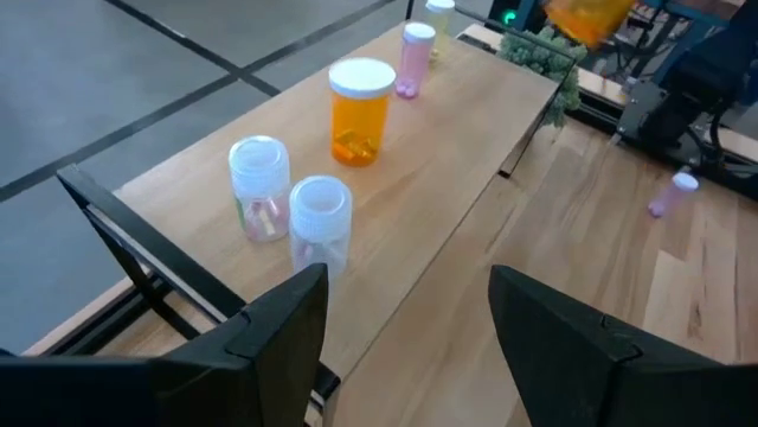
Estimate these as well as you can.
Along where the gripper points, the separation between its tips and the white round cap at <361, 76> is 7.0 inches.
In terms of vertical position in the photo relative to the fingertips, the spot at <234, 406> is further down.
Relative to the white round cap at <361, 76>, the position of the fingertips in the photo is lower.
